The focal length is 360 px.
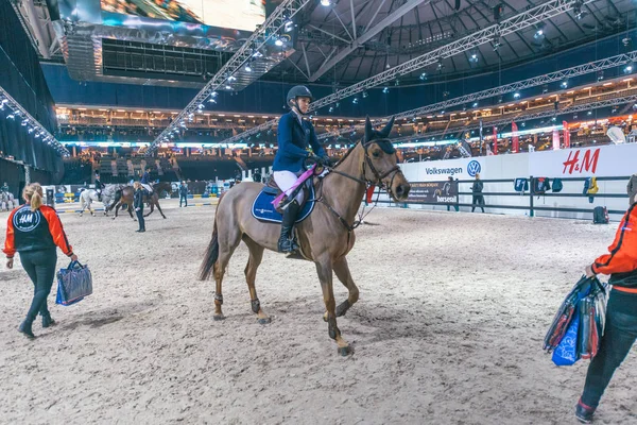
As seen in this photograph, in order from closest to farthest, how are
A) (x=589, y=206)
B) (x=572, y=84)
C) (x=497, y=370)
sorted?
1. (x=497, y=370)
2. (x=589, y=206)
3. (x=572, y=84)

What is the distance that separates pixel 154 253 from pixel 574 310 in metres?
7.81

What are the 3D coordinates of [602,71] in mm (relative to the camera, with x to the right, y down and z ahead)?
(22915, -11350, 28828)

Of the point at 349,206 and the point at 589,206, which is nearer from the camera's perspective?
the point at 349,206

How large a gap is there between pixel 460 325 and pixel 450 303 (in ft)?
2.21

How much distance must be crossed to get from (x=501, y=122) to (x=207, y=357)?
39.0 meters

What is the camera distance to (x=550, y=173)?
1255cm

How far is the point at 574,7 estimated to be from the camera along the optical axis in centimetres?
1326

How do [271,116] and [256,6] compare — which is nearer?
[256,6]

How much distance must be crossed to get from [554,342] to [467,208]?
14215 mm

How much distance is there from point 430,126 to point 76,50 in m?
35.6

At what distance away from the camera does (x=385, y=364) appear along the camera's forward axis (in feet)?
9.12

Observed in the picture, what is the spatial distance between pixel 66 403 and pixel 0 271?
585cm

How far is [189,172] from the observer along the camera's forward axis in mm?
39906

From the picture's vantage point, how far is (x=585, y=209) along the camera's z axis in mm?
10719

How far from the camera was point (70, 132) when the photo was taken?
37938 mm

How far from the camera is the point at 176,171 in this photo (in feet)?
125

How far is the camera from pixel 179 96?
38.5 m

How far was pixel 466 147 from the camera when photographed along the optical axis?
58.1ft

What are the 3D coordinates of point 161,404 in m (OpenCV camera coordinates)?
(-1.03, 1.26, 2.35)

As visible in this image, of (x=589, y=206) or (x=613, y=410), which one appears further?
(x=589, y=206)

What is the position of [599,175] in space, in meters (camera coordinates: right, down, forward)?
(8.73, -1.14, 11.10)

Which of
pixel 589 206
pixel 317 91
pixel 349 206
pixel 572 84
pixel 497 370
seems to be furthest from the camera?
pixel 317 91
